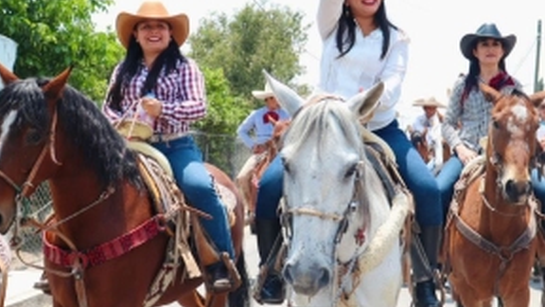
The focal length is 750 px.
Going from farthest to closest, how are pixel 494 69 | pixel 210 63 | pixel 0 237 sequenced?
pixel 210 63, pixel 494 69, pixel 0 237

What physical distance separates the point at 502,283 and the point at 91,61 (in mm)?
9998

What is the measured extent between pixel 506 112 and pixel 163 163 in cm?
229

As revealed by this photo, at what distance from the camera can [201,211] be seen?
510cm

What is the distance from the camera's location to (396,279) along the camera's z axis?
13.5 ft

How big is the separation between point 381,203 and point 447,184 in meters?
2.33

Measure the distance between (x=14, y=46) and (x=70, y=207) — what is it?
26.8 ft

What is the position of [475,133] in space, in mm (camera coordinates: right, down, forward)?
(1849, -181, 6648)

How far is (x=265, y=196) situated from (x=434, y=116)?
1113 cm

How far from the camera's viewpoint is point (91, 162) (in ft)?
14.4

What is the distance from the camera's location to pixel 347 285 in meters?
3.75

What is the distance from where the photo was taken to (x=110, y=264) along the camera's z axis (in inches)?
175

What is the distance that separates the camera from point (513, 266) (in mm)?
5157

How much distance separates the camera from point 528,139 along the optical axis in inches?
186

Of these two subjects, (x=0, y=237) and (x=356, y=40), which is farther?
(x=356, y=40)

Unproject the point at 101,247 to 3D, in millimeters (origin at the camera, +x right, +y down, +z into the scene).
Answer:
(-963, 534, 4423)

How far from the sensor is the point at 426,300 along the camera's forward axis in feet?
15.4

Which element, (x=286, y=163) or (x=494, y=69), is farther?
(x=494, y=69)

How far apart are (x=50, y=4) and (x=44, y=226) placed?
9632 millimetres

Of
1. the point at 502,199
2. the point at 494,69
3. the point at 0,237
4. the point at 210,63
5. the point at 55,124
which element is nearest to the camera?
the point at 0,237

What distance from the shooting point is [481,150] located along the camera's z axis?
6.53 m

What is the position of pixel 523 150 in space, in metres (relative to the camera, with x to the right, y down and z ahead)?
(1.60, -0.02, 4.64)

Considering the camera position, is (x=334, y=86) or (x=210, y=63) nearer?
(x=334, y=86)
